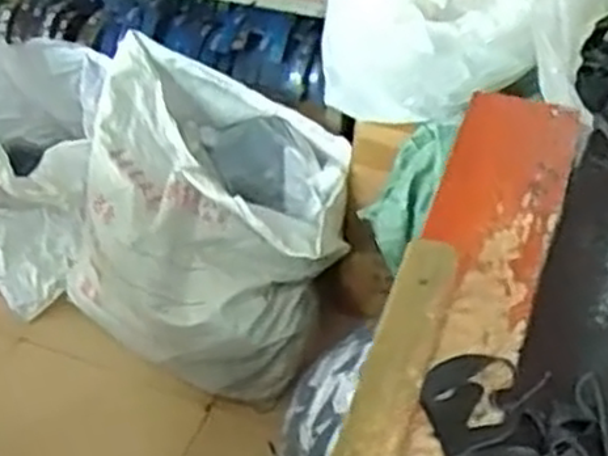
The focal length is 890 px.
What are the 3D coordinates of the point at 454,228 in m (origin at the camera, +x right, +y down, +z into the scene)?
(0.131, 0.000, 0.802)

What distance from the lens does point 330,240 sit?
188.6 centimetres

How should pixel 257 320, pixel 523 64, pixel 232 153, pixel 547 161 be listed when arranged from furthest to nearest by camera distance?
pixel 232 153
pixel 257 320
pixel 523 64
pixel 547 161

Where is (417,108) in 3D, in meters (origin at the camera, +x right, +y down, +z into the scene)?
(0.206, -0.221, 1.668)

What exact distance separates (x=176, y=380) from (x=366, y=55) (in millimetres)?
787

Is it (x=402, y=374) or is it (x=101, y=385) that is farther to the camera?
(x=101, y=385)

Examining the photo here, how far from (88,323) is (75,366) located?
10.6cm

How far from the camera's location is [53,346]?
1.912m

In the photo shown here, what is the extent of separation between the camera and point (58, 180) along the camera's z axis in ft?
6.180

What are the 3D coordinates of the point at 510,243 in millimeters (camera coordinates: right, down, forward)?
(180, 13, 806)

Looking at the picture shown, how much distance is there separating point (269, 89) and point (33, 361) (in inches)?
31.41

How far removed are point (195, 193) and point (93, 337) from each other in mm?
436

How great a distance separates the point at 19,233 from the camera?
197.6 centimetres

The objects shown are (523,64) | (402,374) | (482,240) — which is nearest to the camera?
(402,374)

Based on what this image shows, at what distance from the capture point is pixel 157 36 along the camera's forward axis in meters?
1.956

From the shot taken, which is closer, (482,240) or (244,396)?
(482,240)

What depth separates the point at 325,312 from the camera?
75.80 inches

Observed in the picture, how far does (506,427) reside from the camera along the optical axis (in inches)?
25.32

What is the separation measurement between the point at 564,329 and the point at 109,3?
1658mm

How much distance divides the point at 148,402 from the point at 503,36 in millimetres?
1005

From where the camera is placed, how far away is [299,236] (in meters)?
1.771

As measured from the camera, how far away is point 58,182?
1.883 metres

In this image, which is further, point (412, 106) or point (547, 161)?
point (412, 106)
